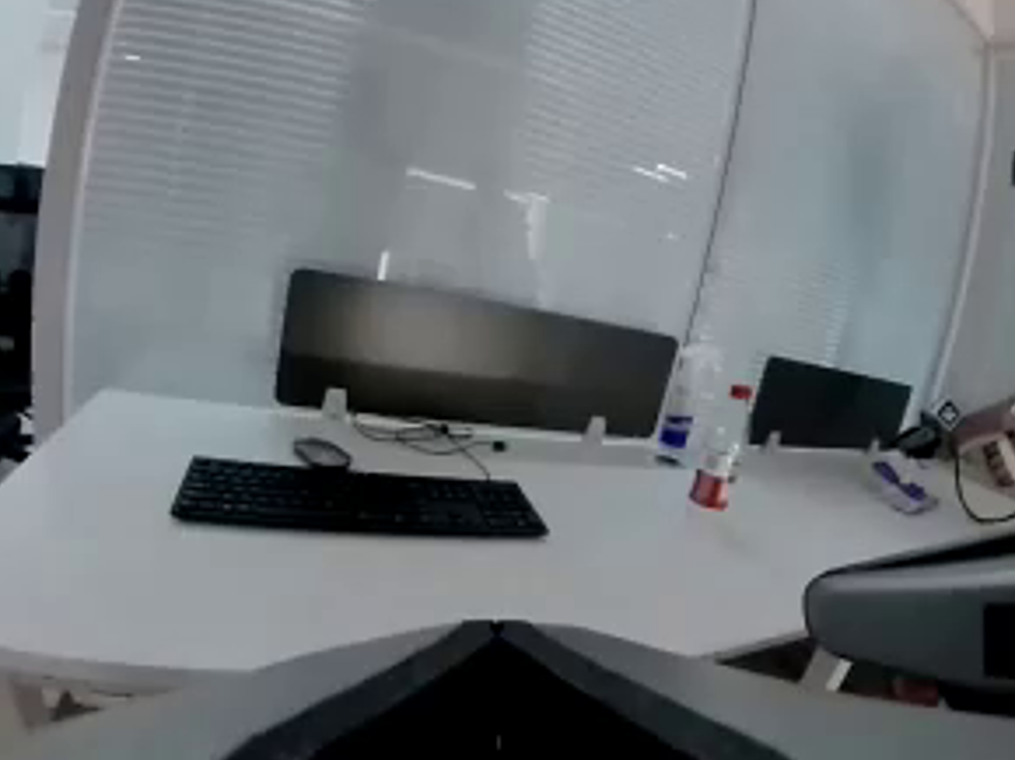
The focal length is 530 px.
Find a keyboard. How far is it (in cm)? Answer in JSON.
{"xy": [355, 502], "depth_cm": 60.3}
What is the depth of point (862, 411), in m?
1.47
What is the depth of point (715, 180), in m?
1.10
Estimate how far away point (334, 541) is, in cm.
55.1
